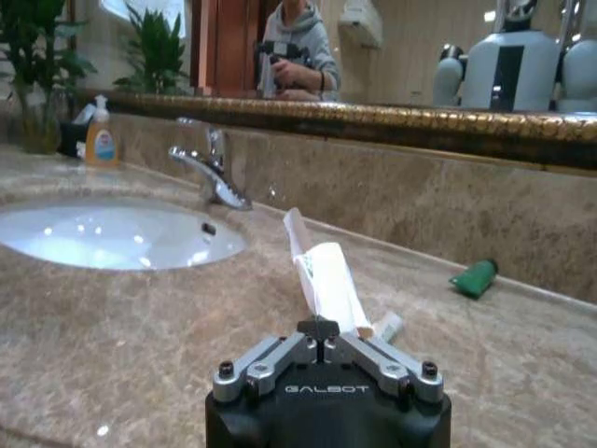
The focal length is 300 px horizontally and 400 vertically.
Question: What's the depth of the thin white stick at 385,325 in this frame? Use meters.
Answer: 0.268 m.

Question: How far off is pixel 491,63 from whoever took this picture? Use meters.
Answer: 1.095 m.

Question: Guess how far pixel 465,133 is from the lens. Use meters.
Answer: 0.458 m.

Question: How distant is the thin white stick at 385,325 from pixel 465,133? Use meters.
Answer: 0.311 m.

Question: Tell me how far into the scene pixel 571,416 sits, measured from the camera. Use meters.
Answer: 0.199 m.

